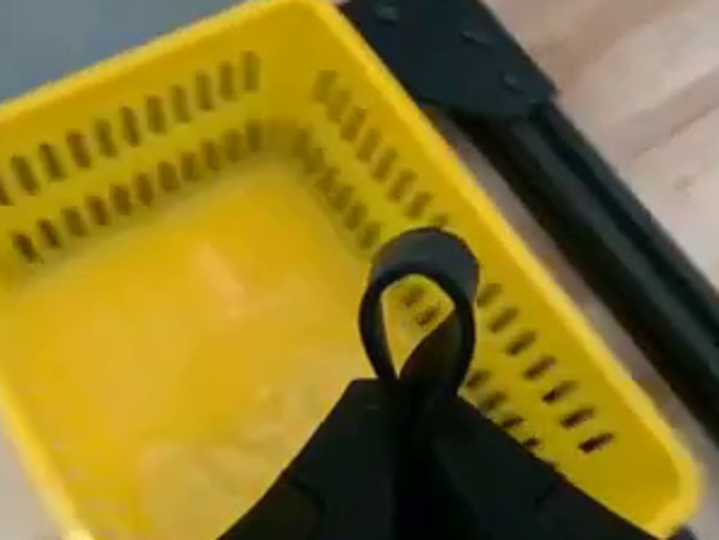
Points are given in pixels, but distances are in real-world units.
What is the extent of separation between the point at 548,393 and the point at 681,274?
0.226ft

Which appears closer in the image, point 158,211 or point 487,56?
point 158,211

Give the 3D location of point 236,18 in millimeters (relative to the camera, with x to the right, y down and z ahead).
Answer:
(-31, -62, 192)

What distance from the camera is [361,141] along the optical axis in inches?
8.22

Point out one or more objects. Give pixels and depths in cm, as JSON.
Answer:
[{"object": "black binder clip", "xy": [400, 383], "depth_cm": 10.4}, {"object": "yellow slotted basket", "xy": [156, 299], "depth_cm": 21.6}]

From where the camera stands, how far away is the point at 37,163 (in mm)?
183

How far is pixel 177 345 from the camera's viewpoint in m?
0.21

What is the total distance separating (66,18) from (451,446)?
1.32 metres

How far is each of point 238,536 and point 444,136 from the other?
0.699 ft

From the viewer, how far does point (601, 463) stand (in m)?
0.18

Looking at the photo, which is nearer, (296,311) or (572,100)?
(296,311)

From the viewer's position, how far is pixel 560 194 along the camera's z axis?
0.24 metres

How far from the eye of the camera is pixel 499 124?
24.5cm

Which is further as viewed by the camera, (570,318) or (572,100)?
(572,100)

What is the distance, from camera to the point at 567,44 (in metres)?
0.29

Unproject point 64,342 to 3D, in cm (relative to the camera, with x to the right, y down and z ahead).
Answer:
(-7.9, 1.9, 20.6)

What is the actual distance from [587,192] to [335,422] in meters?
0.17

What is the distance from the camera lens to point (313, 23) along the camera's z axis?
20.1 centimetres
